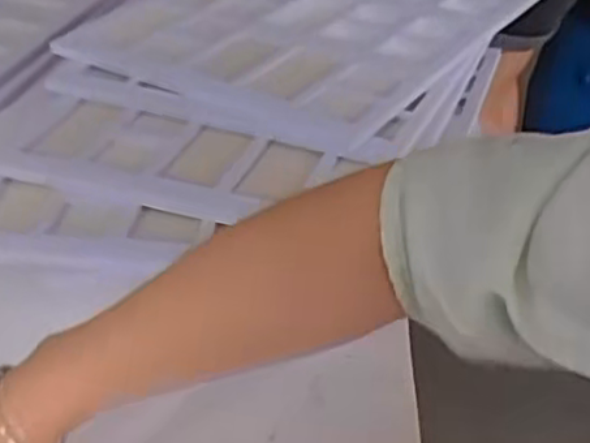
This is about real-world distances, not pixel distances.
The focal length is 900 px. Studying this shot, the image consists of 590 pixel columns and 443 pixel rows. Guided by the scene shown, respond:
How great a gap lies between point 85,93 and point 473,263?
0.576 m

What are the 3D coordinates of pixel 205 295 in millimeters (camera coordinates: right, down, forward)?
(-42, 34, 419)

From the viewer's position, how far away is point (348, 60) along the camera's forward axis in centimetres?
82.5

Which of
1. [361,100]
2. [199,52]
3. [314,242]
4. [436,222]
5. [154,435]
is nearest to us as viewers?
[436,222]

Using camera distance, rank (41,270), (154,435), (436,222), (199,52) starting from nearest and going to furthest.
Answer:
1. (436,222)
2. (154,435)
3. (41,270)
4. (199,52)

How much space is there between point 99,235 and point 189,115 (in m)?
0.138

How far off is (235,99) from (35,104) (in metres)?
0.201

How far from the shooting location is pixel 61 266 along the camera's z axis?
0.679 m

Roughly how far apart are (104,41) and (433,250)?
615 millimetres

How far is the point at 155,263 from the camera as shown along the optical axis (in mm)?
680

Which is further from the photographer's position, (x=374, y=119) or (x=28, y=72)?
(x=28, y=72)

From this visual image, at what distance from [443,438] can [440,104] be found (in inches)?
30.04

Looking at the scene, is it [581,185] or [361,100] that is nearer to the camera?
[581,185]

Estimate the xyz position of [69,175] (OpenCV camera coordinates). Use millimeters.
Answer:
(-183, -37, 735)

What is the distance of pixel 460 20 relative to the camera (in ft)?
2.907

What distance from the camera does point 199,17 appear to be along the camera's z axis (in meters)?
0.899

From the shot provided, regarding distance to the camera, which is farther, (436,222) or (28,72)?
(28,72)

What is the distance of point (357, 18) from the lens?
897 mm

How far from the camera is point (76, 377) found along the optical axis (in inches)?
17.33

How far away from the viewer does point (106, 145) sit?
30.74 inches

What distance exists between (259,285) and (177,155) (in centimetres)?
38.1

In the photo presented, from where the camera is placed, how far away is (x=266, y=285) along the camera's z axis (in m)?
0.412

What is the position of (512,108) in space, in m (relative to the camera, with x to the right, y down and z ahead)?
(0.387, -0.201, 1.599)
